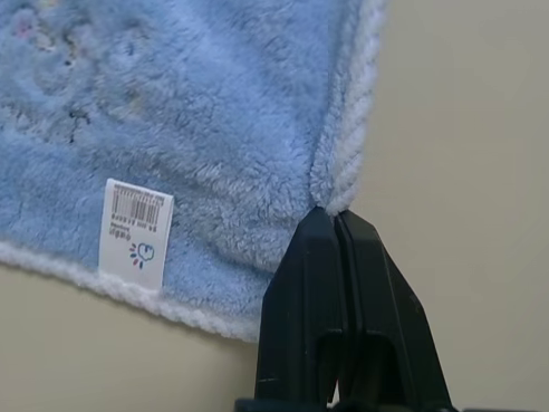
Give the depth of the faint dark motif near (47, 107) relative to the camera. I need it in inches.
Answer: 5.3
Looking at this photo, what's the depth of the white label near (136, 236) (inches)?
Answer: 5.2
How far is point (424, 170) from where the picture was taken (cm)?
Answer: 14.8
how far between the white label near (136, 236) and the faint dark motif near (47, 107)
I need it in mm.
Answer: 47
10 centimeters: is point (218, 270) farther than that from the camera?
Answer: Yes
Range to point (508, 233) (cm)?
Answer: 14.9
